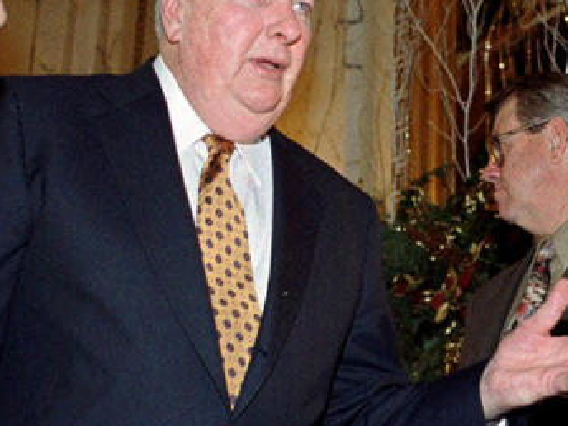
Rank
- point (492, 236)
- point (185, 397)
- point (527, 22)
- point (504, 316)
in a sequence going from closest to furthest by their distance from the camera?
1. point (185, 397)
2. point (504, 316)
3. point (492, 236)
4. point (527, 22)

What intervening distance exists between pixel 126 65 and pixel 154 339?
22.5 ft

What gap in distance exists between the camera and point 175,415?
1706mm

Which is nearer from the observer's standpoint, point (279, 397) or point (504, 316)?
point (279, 397)

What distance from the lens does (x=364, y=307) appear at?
2.15 meters

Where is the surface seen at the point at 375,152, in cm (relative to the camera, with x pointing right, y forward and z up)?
(46, 542, 30)

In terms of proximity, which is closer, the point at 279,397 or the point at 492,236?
the point at 279,397

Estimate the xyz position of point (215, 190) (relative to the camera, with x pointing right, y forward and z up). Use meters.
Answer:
(-0.13, 2.00, 0.04)

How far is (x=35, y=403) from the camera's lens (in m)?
1.71

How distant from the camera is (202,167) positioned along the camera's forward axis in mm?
2026

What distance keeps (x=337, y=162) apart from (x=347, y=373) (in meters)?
3.41

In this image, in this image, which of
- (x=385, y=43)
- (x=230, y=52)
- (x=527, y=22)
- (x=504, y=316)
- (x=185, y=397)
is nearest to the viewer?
(x=185, y=397)

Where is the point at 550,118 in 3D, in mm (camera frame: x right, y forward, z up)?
(709, 2874, 252)

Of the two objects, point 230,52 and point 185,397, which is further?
point 230,52

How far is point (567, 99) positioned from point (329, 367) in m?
1.29

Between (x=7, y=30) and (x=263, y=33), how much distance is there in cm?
684

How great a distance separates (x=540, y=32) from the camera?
446 cm

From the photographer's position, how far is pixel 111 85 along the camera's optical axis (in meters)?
2.03

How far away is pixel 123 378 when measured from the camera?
1.71m

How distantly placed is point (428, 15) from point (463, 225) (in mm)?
1635

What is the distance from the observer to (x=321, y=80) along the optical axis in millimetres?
5771

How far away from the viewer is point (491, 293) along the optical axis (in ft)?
9.47

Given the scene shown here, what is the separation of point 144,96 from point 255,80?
0.72ft
